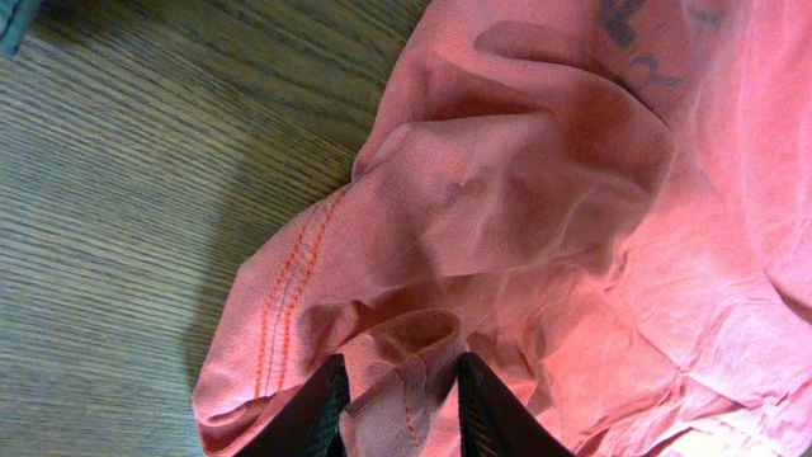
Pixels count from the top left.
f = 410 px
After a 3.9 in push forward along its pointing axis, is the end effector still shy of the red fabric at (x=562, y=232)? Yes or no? no
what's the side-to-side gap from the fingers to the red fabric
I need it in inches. right by 2.4
